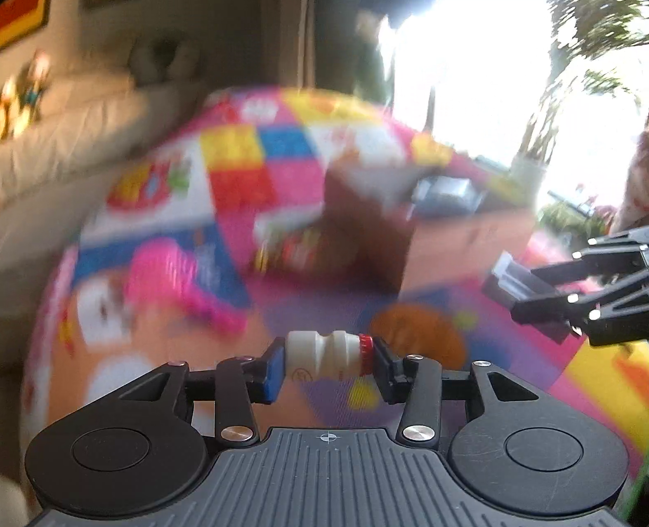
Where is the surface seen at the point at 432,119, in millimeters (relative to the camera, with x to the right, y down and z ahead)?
(1012, -1363, 2568)

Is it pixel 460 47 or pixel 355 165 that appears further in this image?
pixel 460 47

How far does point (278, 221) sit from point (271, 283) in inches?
4.98

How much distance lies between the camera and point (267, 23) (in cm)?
83.1

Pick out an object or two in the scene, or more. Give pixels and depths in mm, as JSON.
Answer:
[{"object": "colourful play mat", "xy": [194, 343], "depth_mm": 222}, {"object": "red cap", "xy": [366, 355], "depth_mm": 126}]

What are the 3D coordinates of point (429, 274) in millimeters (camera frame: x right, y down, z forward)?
(96, 9, 273)

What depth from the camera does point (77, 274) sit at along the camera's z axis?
0.275 m

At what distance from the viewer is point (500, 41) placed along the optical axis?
1.511 m

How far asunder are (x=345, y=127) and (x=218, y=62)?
934 millimetres

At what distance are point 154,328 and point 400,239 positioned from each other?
0.731ft

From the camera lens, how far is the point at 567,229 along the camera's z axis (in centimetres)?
133.3

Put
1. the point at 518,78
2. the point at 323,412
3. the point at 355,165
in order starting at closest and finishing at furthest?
the point at 323,412
the point at 355,165
the point at 518,78

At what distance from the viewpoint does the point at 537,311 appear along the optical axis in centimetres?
17.2

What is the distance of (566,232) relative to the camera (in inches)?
52.89

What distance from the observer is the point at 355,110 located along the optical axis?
630mm

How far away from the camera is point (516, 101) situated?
63.16 inches

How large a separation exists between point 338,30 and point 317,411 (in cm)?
127.2

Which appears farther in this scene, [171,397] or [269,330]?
[269,330]
